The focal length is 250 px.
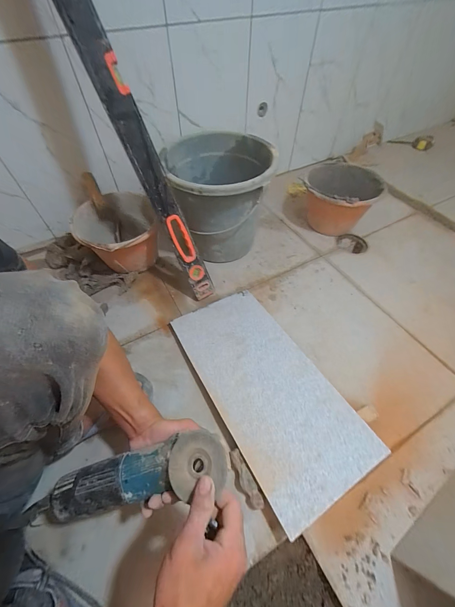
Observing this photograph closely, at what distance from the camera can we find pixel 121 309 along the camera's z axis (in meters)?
0.721

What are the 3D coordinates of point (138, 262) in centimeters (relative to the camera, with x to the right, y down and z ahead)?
(-25.8, -12.1, 73.0)

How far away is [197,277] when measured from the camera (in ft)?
2.263

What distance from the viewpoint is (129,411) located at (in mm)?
393

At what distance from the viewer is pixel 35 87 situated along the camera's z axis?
642 millimetres

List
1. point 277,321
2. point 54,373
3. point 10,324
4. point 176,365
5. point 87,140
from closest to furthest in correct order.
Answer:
point 10,324 → point 54,373 → point 176,365 → point 277,321 → point 87,140

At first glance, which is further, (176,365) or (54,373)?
(176,365)

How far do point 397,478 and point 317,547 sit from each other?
0.638 ft

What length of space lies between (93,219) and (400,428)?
0.974 metres

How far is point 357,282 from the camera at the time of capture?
2.498 ft

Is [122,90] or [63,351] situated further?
[122,90]

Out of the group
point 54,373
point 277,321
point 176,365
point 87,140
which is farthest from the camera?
point 87,140

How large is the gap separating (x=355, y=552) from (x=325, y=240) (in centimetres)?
80.8

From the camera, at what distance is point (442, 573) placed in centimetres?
34.7

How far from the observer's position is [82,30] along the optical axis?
43.0cm

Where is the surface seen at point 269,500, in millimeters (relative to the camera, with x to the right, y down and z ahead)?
(72, 335, 430)

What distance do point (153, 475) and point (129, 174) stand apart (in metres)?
0.844

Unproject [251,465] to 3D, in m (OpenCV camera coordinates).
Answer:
(0.044, 0.297, 0.465)

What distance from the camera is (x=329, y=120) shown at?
3.604ft

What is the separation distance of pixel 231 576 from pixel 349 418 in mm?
370

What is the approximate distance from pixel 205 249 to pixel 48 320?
2.000ft

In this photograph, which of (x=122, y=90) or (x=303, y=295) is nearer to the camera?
(x=122, y=90)

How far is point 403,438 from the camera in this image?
51.8 cm
